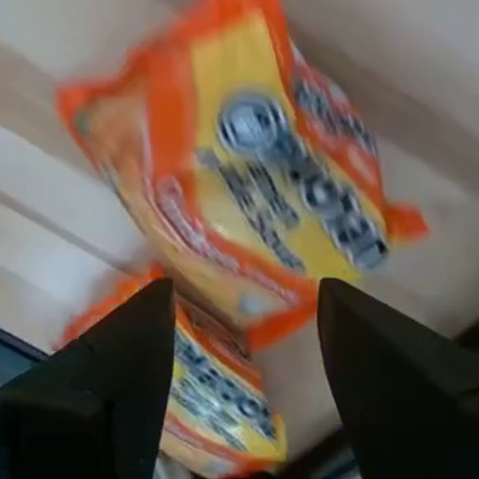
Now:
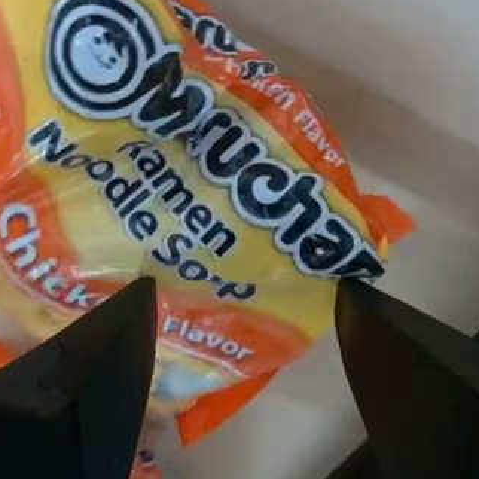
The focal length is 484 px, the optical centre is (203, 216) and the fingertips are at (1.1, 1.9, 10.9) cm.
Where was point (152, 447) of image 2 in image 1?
[242, 347]
